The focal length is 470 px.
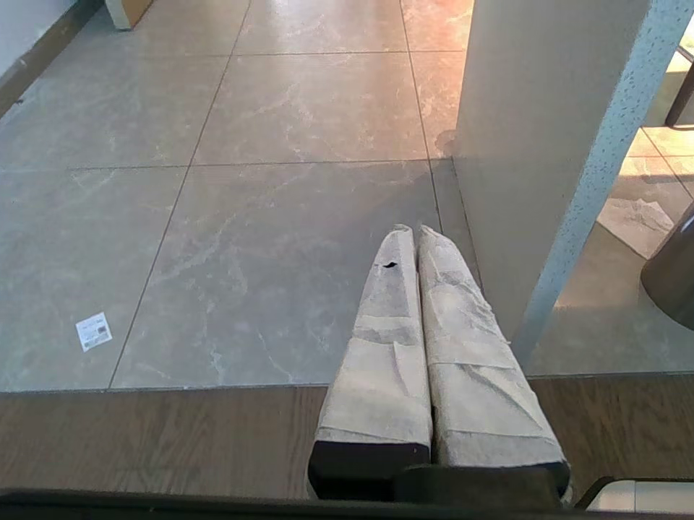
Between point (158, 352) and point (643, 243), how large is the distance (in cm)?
102.1

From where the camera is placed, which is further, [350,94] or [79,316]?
[350,94]

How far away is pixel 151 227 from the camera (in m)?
1.09

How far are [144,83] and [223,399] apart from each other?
1.18 metres

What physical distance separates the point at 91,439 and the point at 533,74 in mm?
861

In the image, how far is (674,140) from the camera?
48.88 inches

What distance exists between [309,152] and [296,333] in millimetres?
568

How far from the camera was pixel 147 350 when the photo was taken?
0.87m

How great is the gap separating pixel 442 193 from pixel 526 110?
494 mm

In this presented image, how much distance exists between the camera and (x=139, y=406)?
799 millimetres

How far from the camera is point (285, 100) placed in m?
1.45

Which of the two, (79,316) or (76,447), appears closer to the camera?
(76,447)

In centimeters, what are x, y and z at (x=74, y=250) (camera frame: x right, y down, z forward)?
(-59.4, -1.9, 104.9)

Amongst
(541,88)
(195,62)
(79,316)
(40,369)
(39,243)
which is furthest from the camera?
(195,62)

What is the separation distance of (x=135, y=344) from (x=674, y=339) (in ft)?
3.28

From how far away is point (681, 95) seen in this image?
122.3 centimetres

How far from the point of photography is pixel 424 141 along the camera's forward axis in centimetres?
128.1

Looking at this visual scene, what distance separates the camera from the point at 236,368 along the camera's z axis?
33.09 inches

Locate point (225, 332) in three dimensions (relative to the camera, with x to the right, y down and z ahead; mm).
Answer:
(-227, 137, 891)

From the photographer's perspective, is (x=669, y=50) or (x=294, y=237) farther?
(x=294, y=237)

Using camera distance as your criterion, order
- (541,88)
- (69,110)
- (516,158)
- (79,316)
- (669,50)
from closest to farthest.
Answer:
(669,50)
(541,88)
(516,158)
(79,316)
(69,110)

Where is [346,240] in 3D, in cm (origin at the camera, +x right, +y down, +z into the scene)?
(-0.1, -4.3, 104.4)

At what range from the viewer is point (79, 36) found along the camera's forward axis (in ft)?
5.91
